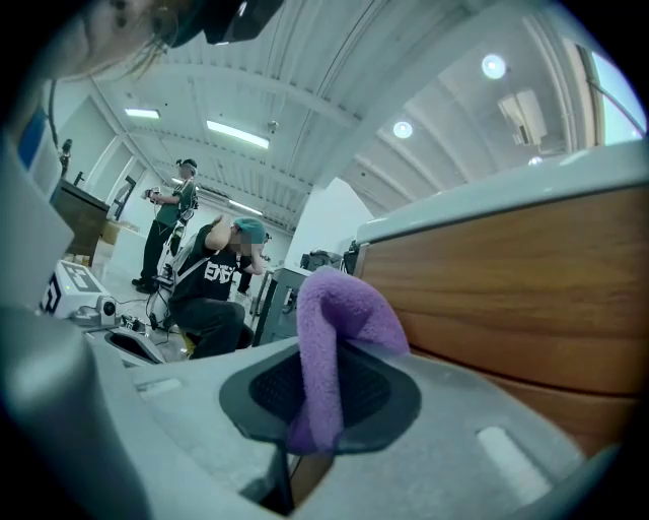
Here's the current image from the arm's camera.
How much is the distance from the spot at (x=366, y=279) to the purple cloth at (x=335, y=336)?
I get 0.07 m.

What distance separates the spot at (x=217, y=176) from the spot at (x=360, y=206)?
~4.43 m

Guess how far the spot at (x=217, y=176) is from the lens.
Close to 3.67 m.

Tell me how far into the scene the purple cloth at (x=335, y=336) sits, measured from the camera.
Depth: 0.08 m.

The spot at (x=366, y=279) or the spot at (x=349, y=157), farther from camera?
It would be the spot at (x=349, y=157).

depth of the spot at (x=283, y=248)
The spot at (x=283, y=248) sits about 5.58 m away.

